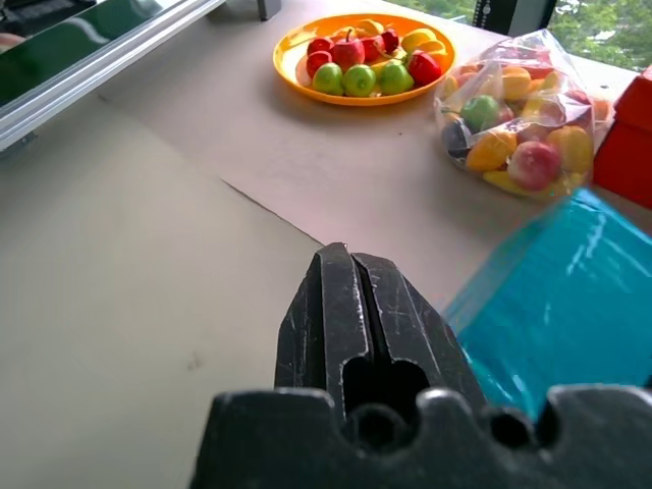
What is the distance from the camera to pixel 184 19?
442mm

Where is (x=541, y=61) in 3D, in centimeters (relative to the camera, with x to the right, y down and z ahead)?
(18.2, -15.2, 33.0)

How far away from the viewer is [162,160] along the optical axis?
1.176 feet

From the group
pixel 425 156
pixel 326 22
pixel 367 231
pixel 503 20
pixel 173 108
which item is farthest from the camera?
pixel 503 20

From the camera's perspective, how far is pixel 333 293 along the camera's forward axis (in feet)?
0.244

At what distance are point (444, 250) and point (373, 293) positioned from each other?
0.213 metres

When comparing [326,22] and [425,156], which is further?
[326,22]

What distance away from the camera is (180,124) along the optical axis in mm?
393

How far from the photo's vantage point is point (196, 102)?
41.8cm

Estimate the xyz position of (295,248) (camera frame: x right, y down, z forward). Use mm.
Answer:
(-18, 2, 286)

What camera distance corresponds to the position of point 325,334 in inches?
2.63

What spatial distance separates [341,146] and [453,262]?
0.504 feet

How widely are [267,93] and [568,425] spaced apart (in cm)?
42.4

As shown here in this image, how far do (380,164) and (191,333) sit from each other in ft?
0.663

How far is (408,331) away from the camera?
68 millimetres

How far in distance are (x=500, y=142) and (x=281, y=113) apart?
0.209 meters

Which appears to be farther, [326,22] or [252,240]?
[326,22]

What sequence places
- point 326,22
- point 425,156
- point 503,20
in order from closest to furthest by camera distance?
1. point 425,156
2. point 326,22
3. point 503,20

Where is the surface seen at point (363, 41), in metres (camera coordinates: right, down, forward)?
(0.046, -0.221, 0.435)

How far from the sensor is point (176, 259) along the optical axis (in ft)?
0.929

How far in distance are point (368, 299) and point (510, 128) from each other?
26.5cm

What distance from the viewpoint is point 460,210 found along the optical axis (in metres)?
0.300

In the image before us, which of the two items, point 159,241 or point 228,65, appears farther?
point 228,65
